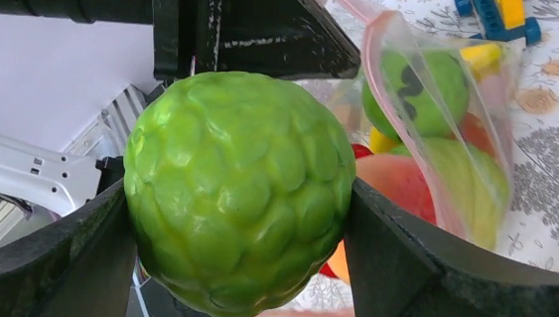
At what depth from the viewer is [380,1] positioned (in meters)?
0.568

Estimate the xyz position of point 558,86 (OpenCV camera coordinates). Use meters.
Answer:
(0.265, -0.069, 0.427)

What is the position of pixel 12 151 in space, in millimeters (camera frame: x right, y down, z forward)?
(-265, -6, 403)

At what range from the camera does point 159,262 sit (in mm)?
109

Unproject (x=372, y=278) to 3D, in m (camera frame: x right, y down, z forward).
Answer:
(0.023, 0.029, 0.110)

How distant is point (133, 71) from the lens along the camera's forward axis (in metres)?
0.754

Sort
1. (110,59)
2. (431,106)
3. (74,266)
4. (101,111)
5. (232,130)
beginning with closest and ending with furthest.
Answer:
(74,266) → (232,130) → (431,106) → (110,59) → (101,111)

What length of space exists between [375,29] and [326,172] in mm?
107

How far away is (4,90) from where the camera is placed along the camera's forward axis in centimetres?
65.4

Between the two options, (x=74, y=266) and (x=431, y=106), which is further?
(x=431, y=106)

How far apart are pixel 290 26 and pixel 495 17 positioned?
1.054ft

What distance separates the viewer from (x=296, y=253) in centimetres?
11.1

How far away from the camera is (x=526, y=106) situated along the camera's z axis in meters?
0.433

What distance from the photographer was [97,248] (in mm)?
95

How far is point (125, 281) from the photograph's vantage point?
117mm

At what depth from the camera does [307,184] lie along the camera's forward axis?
0.110m

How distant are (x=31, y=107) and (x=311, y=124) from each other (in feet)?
2.406

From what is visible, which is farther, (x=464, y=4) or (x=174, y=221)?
(x=464, y=4)

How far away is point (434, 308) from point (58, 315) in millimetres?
66

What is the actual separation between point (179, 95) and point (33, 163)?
0.375 m

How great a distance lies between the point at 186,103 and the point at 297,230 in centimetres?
4.3

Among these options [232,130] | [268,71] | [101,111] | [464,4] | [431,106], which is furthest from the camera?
[101,111]
